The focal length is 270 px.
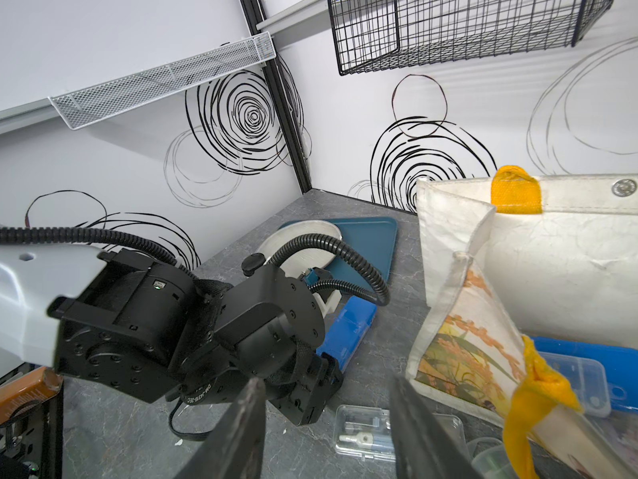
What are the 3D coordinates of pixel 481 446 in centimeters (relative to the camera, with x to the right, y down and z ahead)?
(16.7, 19.6, 26.8)

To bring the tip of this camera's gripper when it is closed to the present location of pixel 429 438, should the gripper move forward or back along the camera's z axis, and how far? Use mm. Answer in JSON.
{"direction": "back", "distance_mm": 31}

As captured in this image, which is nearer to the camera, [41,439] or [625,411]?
[625,411]

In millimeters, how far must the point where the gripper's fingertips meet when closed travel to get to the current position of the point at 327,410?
289

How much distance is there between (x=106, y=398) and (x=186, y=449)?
204mm

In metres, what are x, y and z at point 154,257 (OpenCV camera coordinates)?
(-0.131, 0.013, 0.217)

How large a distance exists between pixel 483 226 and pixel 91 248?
0.29m

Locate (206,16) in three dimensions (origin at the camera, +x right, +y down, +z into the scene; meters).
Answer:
(-0.261, -0.482, 0.628)

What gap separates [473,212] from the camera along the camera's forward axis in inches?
8.86

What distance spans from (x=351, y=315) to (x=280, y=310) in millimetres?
244

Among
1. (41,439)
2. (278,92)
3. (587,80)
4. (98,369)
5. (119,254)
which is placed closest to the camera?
(98,369)

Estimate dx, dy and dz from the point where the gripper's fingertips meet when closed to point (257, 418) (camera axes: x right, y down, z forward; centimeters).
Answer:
(-2.3, 0.2, -1.1)

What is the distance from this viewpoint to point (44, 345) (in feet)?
0.54

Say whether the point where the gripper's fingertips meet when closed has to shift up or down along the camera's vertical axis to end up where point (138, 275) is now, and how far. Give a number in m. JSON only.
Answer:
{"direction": "up", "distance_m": 0.026}

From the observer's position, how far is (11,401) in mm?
452

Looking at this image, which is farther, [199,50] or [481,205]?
[199,50]

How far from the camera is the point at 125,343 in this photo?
0.17 metres

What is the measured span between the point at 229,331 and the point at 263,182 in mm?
688

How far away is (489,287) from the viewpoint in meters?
0.17

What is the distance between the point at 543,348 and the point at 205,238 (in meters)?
0.74

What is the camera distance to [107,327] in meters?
0.16

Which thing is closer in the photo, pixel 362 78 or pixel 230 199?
pixel 362 78

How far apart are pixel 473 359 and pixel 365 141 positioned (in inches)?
21.79

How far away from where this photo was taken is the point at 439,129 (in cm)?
52.2

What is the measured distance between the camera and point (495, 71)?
0.41 m

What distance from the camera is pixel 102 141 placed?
1.873 feet

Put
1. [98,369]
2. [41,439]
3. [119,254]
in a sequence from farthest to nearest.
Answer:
1. [41,439]
2. [119,254]
3. [98,369]
